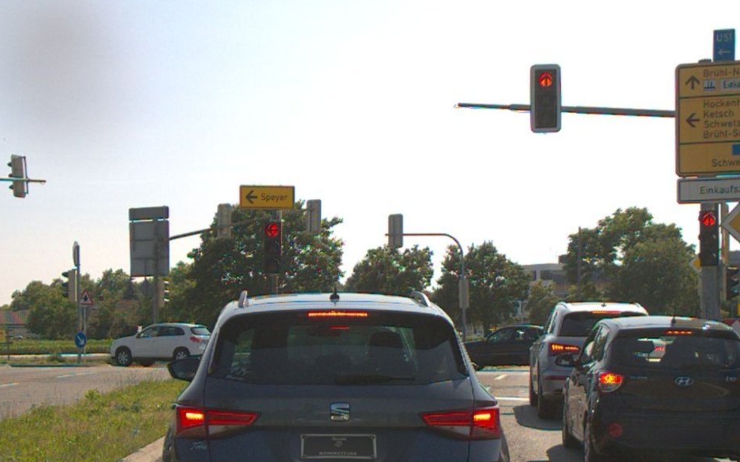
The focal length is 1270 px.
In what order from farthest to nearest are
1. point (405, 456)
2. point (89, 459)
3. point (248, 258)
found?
point (248, 258)
point (89, 459)
point (405, 456)

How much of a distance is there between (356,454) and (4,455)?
6585 mm

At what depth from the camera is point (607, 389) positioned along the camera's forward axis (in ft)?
39.7

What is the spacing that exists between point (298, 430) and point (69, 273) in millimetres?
42699

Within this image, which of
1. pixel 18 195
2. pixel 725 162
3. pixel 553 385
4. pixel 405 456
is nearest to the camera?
pixel 405 456

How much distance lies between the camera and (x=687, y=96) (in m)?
27.3

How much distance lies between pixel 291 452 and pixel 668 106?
74.5 ft

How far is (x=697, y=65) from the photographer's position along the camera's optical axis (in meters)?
27.2

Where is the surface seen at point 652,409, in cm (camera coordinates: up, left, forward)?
(-160, -263, 1206)

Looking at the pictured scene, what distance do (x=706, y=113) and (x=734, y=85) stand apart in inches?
29.8

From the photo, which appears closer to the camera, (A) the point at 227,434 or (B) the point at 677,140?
(A) the point at 227,434

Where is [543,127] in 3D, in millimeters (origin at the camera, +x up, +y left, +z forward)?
(2083, -3640, 27457)

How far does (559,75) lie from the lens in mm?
27456

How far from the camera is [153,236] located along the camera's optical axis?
5410 centimetres

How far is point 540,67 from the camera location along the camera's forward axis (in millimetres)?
27447

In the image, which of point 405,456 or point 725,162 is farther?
point 725,162

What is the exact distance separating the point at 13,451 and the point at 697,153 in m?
18.6

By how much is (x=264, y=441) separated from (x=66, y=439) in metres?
7.68

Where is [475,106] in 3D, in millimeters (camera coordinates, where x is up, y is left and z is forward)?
(2541, -2257, 27982)

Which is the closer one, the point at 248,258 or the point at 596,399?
the point at 596,399

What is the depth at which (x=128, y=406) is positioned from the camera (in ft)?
57.4

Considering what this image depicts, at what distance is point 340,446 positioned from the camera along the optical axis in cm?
598

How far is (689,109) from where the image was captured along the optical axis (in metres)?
27.2
